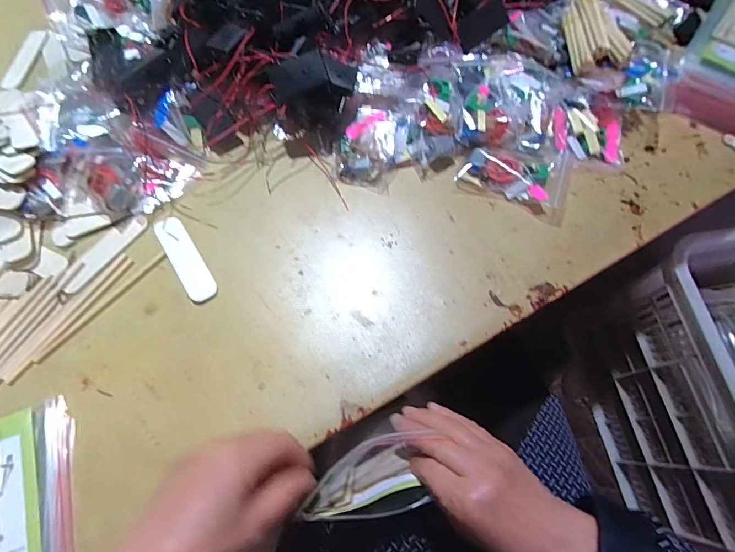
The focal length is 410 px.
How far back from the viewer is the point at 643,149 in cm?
46.1

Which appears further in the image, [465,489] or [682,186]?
[682,186]

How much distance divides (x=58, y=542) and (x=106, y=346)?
15.7 cm

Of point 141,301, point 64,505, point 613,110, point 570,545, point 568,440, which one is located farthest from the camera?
point 568,440

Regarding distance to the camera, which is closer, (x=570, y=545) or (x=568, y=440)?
(x=570, y=545)

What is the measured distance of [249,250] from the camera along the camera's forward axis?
1.390ft

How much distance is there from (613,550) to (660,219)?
0.310 m

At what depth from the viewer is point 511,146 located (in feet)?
1.510

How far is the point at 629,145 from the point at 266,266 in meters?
0.424

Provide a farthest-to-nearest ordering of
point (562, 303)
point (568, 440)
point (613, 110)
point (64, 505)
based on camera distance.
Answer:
point (562, 303), point (568, 440), point (613, 110), point (64, 505)

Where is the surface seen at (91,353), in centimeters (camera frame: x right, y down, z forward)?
(-26.0, 7.3, 38.5)

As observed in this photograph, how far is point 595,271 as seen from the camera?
1.332 feet

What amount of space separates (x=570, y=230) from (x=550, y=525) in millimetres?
270

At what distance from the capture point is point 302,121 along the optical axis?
0.459 m

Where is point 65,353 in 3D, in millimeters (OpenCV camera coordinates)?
(-284, 73, 386)

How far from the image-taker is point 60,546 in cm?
31.8

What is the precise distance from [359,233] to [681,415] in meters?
0.497

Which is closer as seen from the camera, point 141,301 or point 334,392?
point 334,392

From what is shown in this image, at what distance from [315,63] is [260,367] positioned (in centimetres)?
29.6

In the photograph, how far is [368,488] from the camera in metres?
0.365

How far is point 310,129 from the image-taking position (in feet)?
1.507

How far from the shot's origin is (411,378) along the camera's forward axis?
37.0cm

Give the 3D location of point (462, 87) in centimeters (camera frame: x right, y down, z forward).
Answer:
(10.9, -21.5, 46.9)
